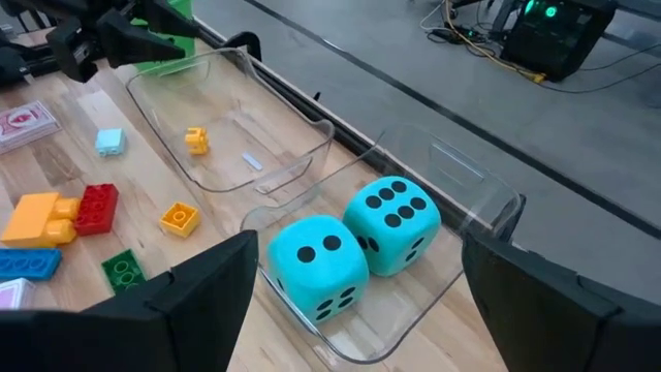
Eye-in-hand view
### Swinging the camera right or left: which one points it more at the yellow block at (180, 220)?
left

### In a sideways sweep starting at the far right edge of the camera view, does the gripper line up with the green brick at (125, 275) before or after its current spot?
after

### Were the yellow block at (180, 220) and the long blue brick at (31, 264) swapped, would the camera then see the yellow block at (180, 220) to the right or left of the long blue brick at (31, 264)?
left

### Which vertical rule-of-thirds line is the green brick at (125, 275) farther from: left or right?
right

